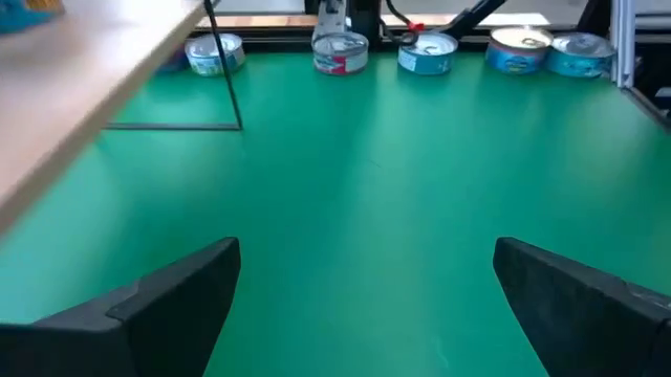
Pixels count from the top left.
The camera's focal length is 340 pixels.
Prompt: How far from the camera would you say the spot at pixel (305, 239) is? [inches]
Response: 11.9 in.

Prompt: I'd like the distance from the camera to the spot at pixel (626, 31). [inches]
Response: 18.8 in.

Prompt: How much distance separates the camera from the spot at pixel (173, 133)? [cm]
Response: 41.8 cm.

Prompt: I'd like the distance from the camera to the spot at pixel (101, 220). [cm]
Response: 32.4 cm.

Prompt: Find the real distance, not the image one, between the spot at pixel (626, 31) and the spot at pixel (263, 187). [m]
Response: 0.551 m.

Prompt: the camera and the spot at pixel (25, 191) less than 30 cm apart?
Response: Yes.

